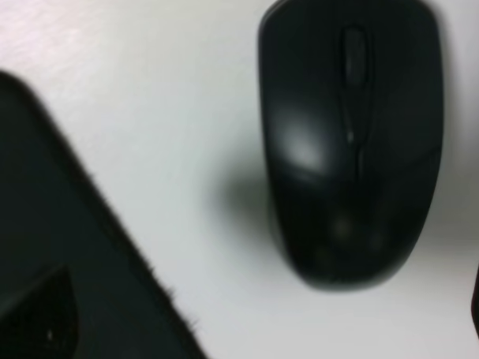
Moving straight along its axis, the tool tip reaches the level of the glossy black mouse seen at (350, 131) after 4.3 centimeters.
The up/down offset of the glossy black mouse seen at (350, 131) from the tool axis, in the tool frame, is 2.9 centimeters up.
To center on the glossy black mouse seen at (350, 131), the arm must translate right.
